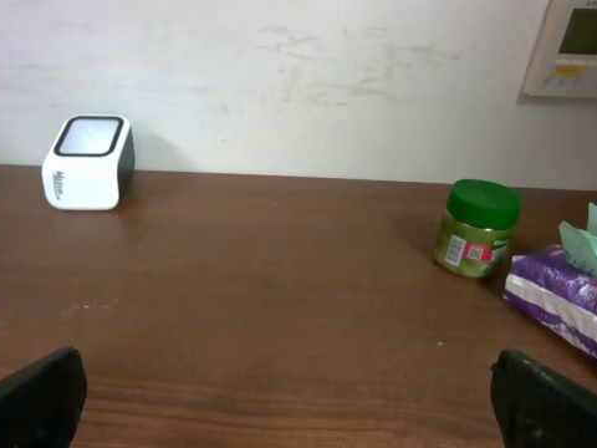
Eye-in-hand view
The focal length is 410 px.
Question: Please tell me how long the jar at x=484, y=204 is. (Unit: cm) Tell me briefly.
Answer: The actual length of the jar at x=484, y=204 is close to 9.9 cm.

